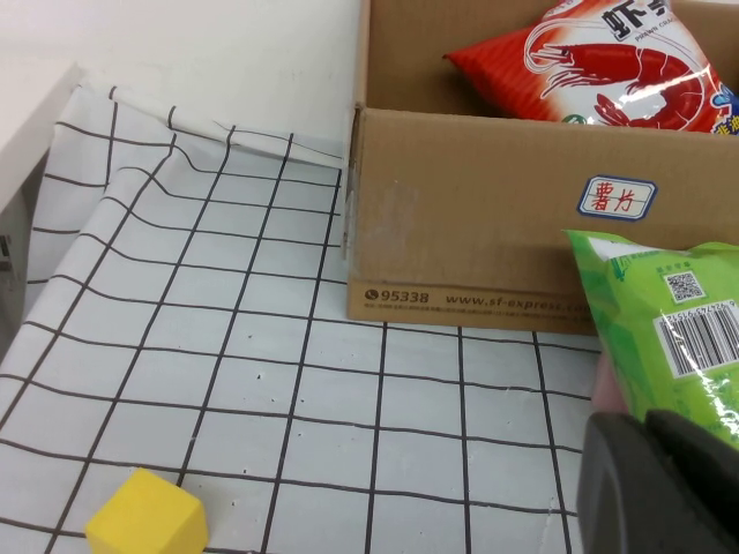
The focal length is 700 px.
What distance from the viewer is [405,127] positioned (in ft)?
1.177

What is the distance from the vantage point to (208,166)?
60.4 centimetres

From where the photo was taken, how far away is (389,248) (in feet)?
1.374

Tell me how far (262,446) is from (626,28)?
354mm

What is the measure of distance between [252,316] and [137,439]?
0.113 m

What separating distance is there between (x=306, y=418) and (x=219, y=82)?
338 mm

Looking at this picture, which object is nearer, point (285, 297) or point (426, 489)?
point (426, 489)

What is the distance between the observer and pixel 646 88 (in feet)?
1.479

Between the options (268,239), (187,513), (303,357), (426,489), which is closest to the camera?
(187,513)

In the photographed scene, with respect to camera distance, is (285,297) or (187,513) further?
(285,297)

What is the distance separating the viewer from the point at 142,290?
0.479m

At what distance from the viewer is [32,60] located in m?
0.603

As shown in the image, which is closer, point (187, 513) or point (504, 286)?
point (187, 513)

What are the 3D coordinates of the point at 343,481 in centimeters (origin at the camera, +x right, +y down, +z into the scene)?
(-1.1, 10.4, 37.1)

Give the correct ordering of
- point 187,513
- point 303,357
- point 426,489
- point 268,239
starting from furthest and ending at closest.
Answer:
point 268,239 → point 303,357 → point 426,489 → point 187,513

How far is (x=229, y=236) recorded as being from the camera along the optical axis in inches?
20.96

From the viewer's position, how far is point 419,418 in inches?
15.96

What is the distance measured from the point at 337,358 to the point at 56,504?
0.575 ft

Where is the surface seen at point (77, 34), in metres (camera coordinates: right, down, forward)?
(-0.240, -0.212, 0.589)

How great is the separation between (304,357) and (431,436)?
3.81 inches

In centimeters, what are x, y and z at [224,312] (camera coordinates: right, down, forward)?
(-9.4, 1.7, 46.7)

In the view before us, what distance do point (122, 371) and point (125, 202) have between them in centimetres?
17.8

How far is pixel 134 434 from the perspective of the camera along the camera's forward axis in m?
0.388
